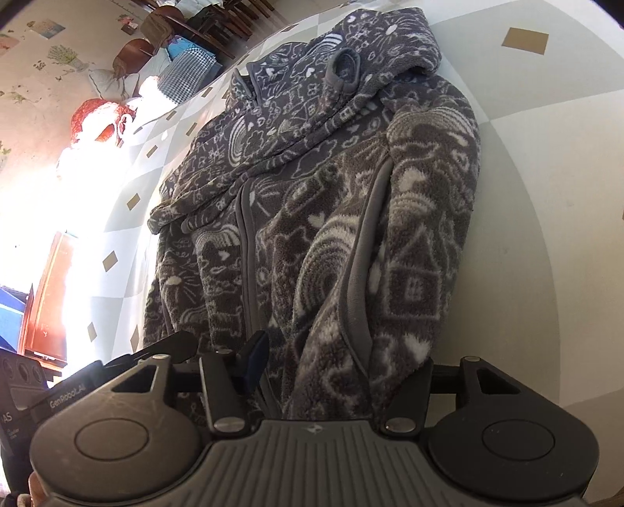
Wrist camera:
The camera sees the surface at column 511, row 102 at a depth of 14.4 centimetres.
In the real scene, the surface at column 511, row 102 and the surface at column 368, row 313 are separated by 18.7 centimetres, point to point.
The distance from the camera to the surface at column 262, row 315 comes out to 20.0 centimetres.
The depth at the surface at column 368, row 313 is 9.4 centimetres.
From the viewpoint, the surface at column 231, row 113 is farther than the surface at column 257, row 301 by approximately 16.6 centimetres.
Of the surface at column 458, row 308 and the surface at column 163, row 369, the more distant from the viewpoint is the surface at column 458, row 308.
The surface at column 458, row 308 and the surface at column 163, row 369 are 13.3 centimetres apart.
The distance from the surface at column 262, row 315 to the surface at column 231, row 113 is 32.8 centimetres.
